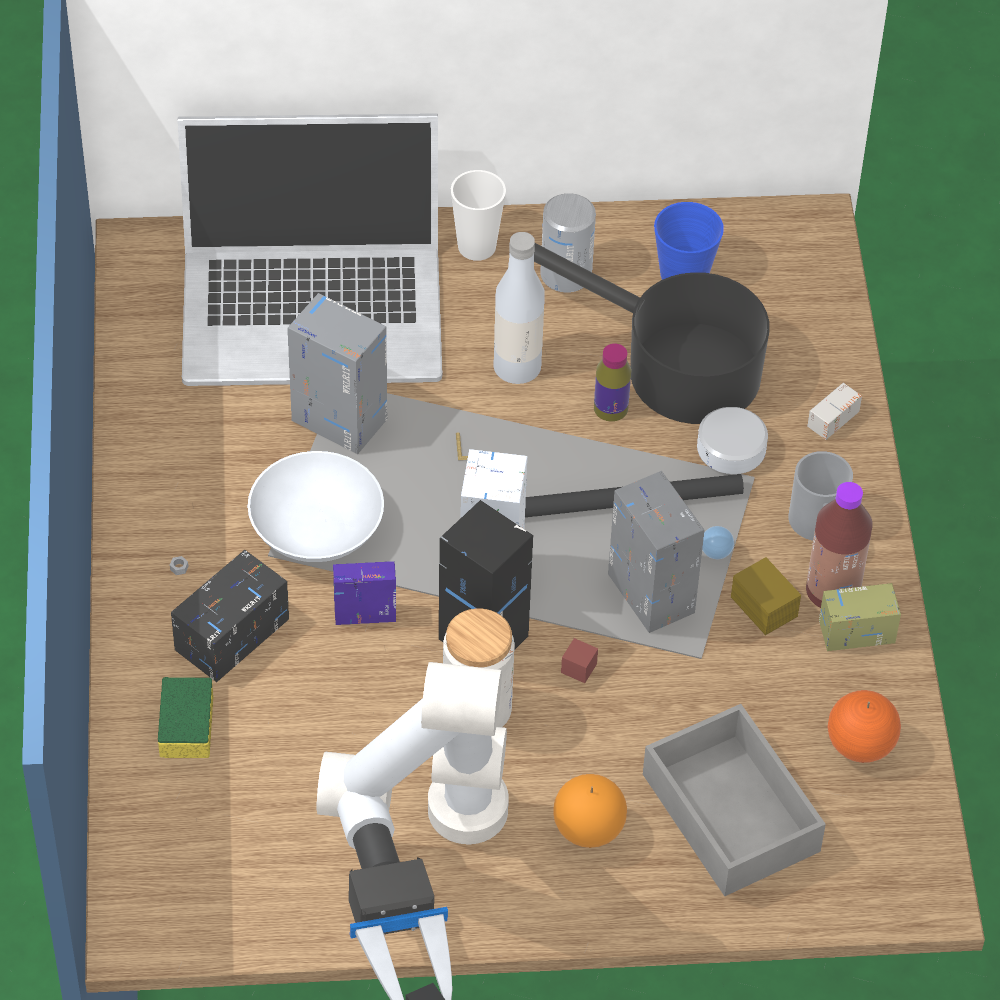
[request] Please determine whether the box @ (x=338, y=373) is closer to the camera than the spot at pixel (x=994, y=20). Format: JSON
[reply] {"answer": true}
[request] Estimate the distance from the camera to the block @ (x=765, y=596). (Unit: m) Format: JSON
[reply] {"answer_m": 3.83}
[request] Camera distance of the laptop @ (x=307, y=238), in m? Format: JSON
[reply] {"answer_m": 4.18}
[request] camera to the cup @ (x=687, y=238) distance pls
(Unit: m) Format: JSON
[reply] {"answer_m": 4.19}
